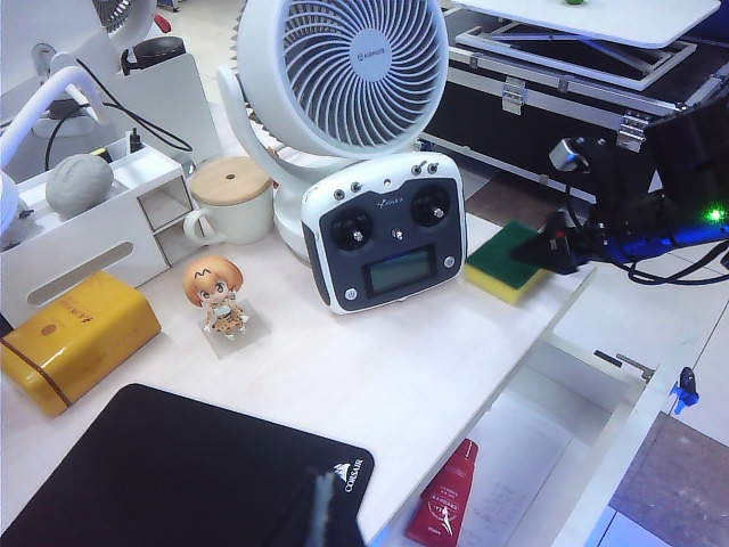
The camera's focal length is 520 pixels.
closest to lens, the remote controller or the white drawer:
the remote controller
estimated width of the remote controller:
17.2cm
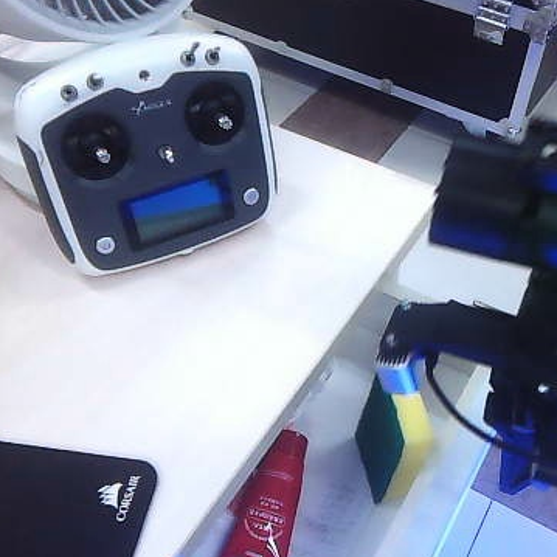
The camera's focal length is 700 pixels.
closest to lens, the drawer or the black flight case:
the drawer
